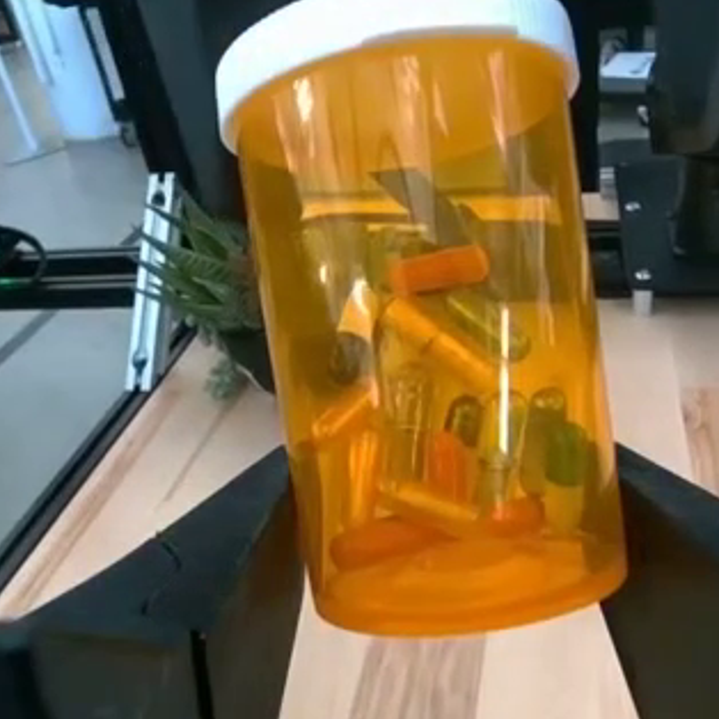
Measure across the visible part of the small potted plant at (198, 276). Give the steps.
Physical size ≈ 12.4 cm
Endpoints: (186, 199), (219, 397)
Size in pixels = √((219 − 186)² + (397 − 199)²) = 201 px
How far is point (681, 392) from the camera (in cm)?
40.2
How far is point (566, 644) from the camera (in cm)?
28.9
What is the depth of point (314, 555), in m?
0.091
